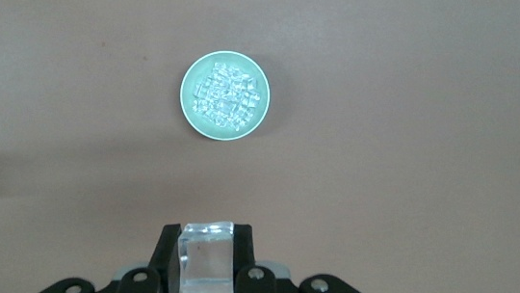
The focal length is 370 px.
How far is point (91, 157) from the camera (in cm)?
62.2
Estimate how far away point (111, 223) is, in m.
0.633
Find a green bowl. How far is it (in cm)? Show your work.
Pixel: (200, 69)
Endpoints: (180, 95), (269, 95)
Size in pixels = 269 - 180 = 89 px
True size ~ 13.6 cm
Distance = focal length * true size / size in pixels = 370 * 13.6 / 89 = 56.5 cm
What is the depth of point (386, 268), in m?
0.641
